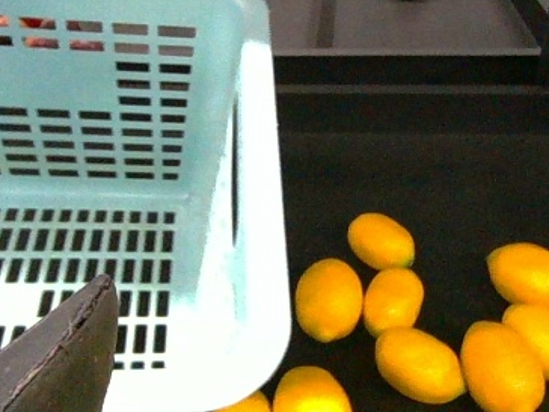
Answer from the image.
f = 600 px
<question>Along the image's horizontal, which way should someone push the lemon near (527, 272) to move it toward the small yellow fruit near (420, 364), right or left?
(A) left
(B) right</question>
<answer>A</answer>
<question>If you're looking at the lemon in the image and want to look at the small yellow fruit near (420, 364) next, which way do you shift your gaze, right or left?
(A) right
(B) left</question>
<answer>B</answer>
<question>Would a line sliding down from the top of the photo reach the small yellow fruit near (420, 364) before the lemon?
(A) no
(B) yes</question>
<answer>A</answer>
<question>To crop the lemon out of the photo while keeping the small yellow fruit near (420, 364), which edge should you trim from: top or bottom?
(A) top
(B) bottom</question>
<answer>A</answer>
